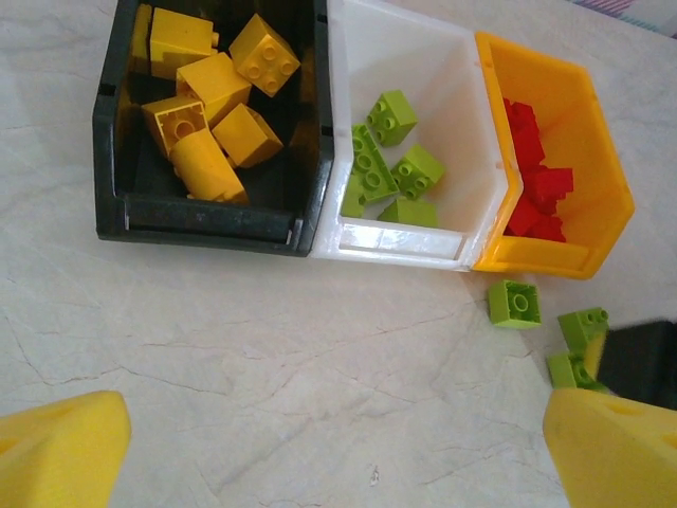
camera range to pixel (99, 344) ... 229 millimetres
nearest pick (the loose green bricks seen at (514, 304), pixel (603, 274)) ... the loose green bricks seen at (514, 304)
pixel (140, 283) distance to camera ... 248 millimetres
